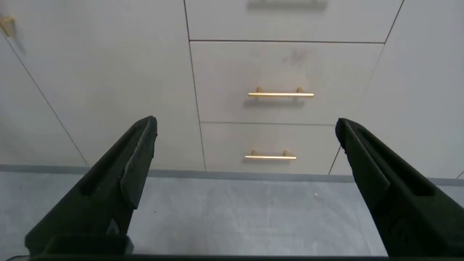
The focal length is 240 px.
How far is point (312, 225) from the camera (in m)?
0.75
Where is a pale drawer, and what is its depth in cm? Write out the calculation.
Pixel: (328, 68)
Opposite edges: (196, 82), (368, 83)
Size in pixels = sqrt((368 - 196)^2 + (83 - 82)^2) = 172 px
Real size: about 41.1 cm
Depth = focal length * real size / size in pixels = 240 * 41.1 / 172 = 57.3 cm
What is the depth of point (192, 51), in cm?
51.8
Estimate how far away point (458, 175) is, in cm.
79.2
